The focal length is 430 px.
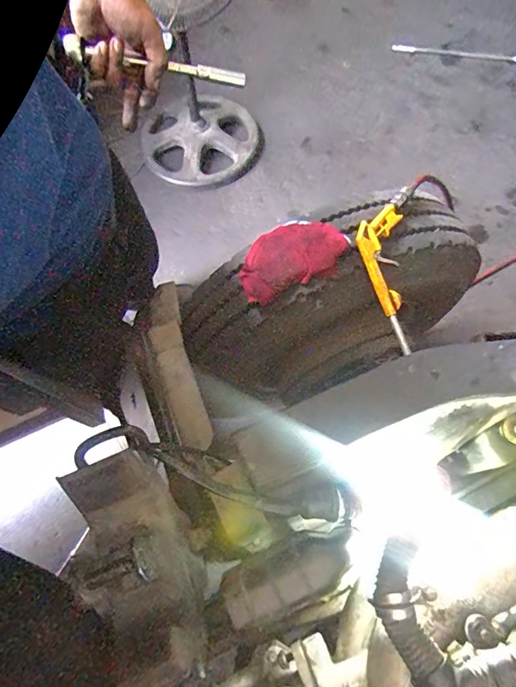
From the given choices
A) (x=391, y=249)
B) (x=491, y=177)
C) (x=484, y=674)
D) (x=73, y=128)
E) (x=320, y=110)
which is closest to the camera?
(x=484, y=674)

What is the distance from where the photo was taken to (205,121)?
1.609 metres

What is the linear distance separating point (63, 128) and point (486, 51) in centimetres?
195.2

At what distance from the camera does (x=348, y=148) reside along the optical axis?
1.630 m

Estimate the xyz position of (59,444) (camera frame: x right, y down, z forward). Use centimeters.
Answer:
(-61.4, 31.2, 132.6)

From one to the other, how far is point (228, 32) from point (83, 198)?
5.414ft

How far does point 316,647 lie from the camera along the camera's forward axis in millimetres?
433

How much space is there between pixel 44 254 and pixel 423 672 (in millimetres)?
664

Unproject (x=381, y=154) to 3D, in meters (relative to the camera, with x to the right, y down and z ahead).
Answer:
(0.455, -0.699, 1.585)

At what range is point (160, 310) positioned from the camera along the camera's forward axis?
683 millimetres

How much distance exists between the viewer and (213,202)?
62.03 inches

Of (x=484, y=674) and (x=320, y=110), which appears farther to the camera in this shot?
(x=320, y=110)

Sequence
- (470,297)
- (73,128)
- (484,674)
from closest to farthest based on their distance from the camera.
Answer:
(484,674), (73,128), (470,297)

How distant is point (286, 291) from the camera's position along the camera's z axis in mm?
699

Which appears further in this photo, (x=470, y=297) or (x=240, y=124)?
(x=240, y=124)

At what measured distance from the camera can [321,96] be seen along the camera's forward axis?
1.794 m

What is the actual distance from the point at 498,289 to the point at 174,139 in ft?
4.198

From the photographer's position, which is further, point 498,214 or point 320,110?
point 320,110

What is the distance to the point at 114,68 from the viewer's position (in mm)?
534

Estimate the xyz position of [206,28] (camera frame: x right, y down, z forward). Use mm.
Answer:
(-219, -1330, 1812)

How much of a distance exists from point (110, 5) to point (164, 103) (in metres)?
1.235

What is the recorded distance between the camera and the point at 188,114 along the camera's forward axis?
1.603m

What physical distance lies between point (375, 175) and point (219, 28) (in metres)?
0.973
